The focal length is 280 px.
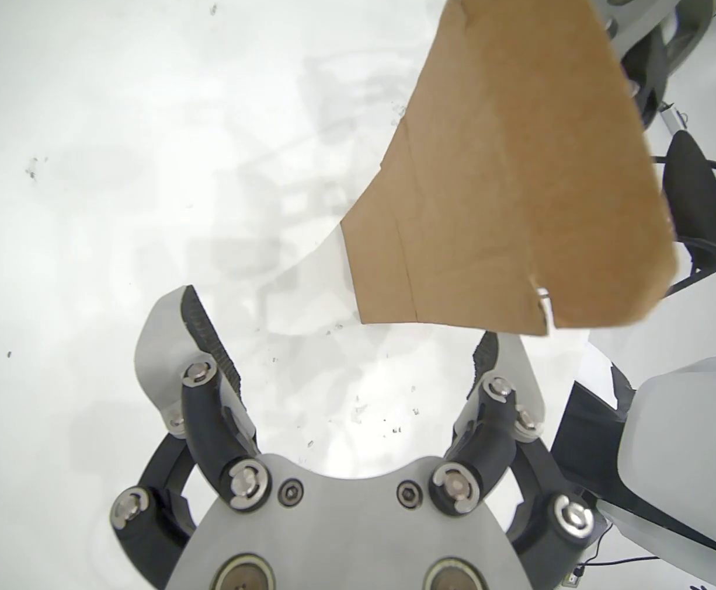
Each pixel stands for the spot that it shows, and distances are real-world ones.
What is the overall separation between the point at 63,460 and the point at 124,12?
12.08 inches

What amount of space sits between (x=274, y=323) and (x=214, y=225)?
0.256ft

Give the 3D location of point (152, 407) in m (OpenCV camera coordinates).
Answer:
(-0.127, 0.069, 0.162)

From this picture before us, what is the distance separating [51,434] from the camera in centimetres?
14.3

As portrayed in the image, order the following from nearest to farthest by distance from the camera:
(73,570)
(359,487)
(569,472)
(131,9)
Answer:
(359,487) < (73,570) < (131,9) < (569,472)

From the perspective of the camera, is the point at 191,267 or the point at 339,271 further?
the point at 339,271

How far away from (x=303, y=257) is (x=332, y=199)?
51 mm

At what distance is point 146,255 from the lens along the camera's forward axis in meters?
0.17

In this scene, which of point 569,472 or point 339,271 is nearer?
point 339,271

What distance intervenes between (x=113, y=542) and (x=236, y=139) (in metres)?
0.27

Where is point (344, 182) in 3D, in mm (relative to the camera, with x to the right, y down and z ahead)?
(-10, -88, 219)

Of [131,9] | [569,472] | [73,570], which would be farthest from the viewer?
[569,472]

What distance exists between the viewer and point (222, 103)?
0.19 metres

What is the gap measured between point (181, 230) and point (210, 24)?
164 mm

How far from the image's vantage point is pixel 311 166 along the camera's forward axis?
0.693 feet

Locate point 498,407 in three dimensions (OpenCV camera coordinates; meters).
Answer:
(0.040, 0.032, 0.079)

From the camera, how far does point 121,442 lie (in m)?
0.15

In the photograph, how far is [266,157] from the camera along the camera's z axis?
20.1cm

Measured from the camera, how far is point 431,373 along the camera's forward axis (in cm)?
22.6

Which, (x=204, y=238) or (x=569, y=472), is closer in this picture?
(x=204, y=238)

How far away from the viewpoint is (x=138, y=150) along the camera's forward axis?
0.17 m

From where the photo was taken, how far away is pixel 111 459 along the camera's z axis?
0.15 m
